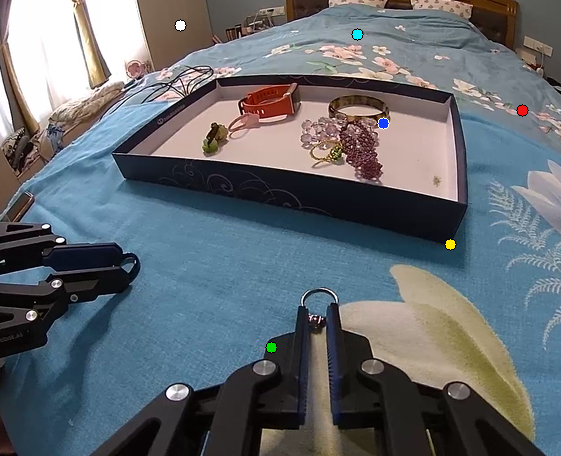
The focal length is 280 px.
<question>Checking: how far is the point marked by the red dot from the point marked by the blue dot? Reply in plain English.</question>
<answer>The estimated distance from the point marked by the blue dot to the point marked by the red dot is 59.8 cm.</answer>
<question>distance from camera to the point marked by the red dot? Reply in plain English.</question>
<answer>The point marked by the red dot is at a depth of 46.7 cm.</answer>
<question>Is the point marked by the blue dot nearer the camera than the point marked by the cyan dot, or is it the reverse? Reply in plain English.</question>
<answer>Comparing the point marked by the blue dot with the point marked by the cyan dot, the nearer to the camera is the point marked by the blue dot.</answer>
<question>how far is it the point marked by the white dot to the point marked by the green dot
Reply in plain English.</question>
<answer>distance from the point marked by the white dot to the point marked by the green dot is roughly 294.6 cm</answer>
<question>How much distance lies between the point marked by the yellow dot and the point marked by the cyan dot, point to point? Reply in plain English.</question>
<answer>The actual distance between the point marked by the yellow dot and the point marked by the cyan dot is close to 105.3 cm.</answer>
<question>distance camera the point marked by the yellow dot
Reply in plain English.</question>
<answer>The camera depth at the point marked by the yellow dot is 14.2 cm.</answer>
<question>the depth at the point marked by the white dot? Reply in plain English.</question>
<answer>The point marked by the white dot has a depth from the camera of 202.3 cm.</answer>
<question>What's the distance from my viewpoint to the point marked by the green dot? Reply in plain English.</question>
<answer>The point marked by the green dot lies at roughly 9.3 cm from the camera.</answer>
